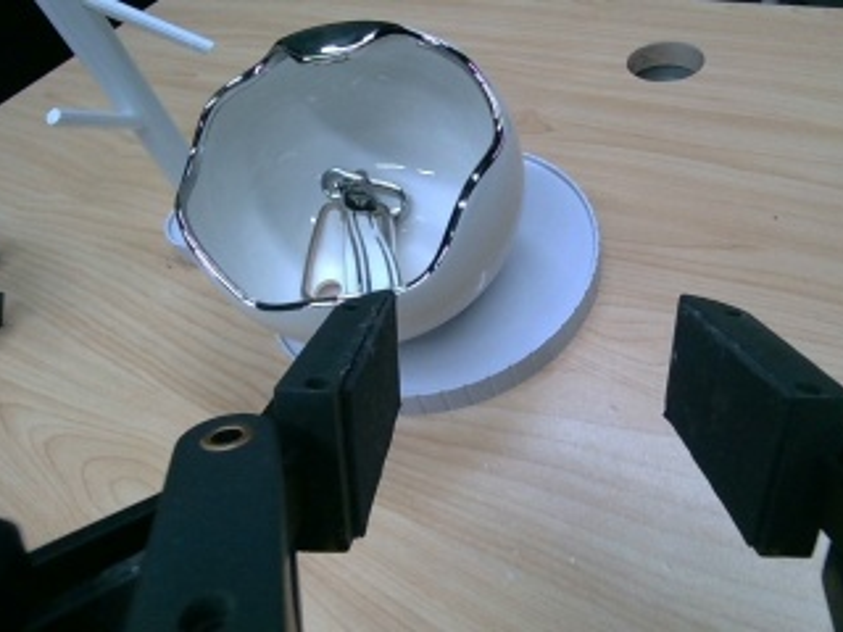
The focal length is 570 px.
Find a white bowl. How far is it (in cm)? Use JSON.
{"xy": [349, 198], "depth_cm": 26.9}
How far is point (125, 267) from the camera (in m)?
0.345
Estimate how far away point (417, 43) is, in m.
0.221
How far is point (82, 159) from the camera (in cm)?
43.2
